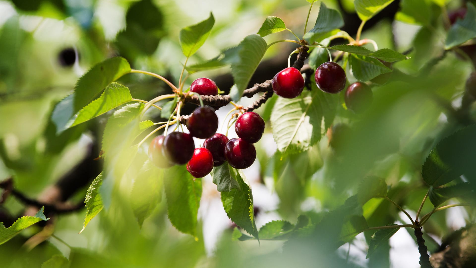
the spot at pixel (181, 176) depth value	30.7 centimetres
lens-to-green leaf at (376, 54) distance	25.7 centimetres
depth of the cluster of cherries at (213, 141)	28.4 centimetres
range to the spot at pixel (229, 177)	28.3 centimetres
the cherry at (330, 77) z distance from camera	27.5 centimetres
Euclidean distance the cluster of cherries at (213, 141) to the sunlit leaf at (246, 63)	7.4 centimetres
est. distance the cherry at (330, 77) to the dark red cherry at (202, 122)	9.9 centimetres
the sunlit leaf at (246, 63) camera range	23.1 centimetres
